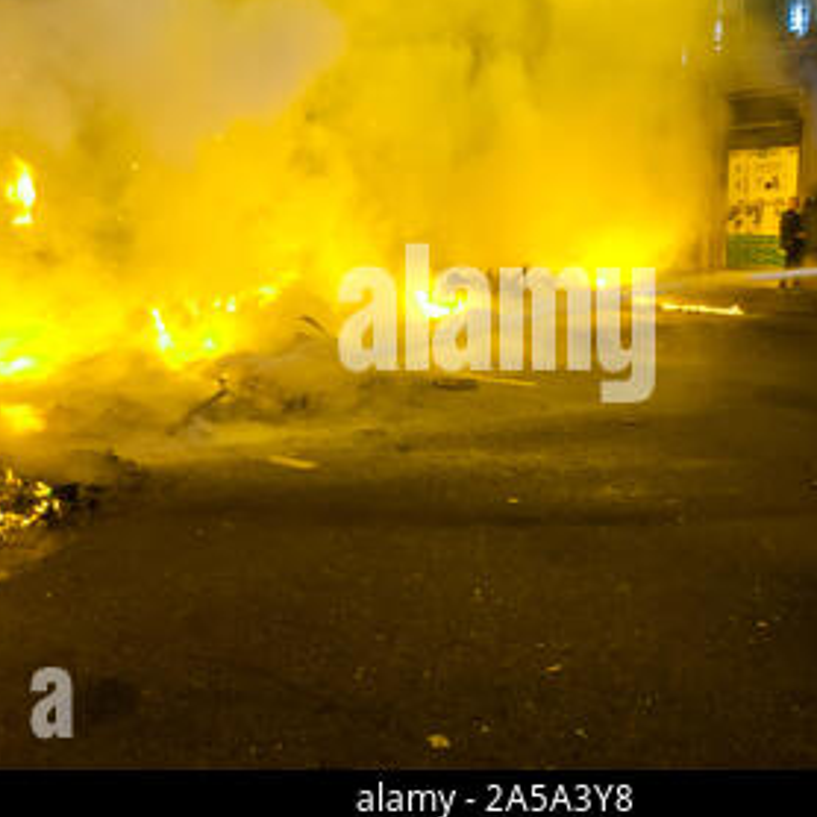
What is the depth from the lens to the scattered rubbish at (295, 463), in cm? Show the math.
Edges: (268, 459), (317, 467)
Actual span parallel to the image plane ≈ 24.0 cm
Span in pixels = √((317 - 268)² + (467 - 459)²) = 50 px
Focal length ≈ 990 px
Depth = focal length · actual span / span in pixels = 990 · 24.0 / 50 = 475.2 cm
